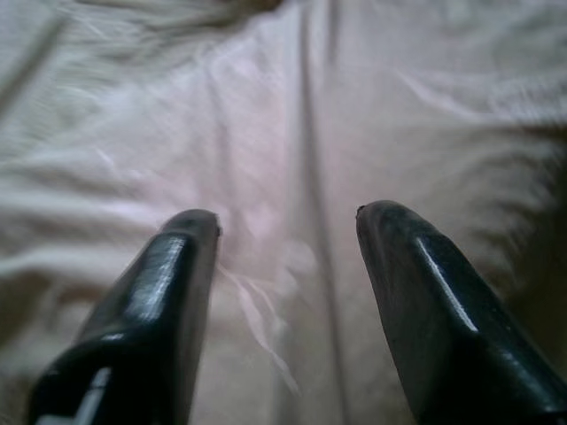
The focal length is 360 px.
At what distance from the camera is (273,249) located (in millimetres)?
207

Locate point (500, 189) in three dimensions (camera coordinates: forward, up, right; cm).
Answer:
(23.1, 1.2, 14.3)

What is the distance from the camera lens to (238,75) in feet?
1.052

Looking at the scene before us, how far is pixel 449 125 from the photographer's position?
0.854 feet

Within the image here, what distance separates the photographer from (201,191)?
0.240 metres

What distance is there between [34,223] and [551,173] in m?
0.356

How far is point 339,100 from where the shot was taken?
291mm

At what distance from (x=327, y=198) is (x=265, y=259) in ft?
0.192

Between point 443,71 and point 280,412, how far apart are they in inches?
11.29

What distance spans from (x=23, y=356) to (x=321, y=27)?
1.199 ft

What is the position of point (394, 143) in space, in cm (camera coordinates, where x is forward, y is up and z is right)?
(25.5, 4.6, 8.1)

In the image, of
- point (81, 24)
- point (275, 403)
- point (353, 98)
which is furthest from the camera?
point (81, 24)

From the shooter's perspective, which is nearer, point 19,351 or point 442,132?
point 19,351

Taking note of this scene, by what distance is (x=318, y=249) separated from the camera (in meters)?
0.205

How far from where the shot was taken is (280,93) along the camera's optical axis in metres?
0.301

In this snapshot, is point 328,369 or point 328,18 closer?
point 328,369

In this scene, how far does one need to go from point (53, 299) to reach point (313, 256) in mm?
154

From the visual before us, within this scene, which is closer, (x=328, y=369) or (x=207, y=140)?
(x=328, y=369)

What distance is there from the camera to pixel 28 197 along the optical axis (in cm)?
24.4

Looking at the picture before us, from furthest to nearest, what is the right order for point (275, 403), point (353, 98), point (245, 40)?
point (245, 40), point (353, 98), point (275, 403)

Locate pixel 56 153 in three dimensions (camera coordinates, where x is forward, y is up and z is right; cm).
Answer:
(26.6, 4.0, -16.8)

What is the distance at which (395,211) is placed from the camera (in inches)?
3.51
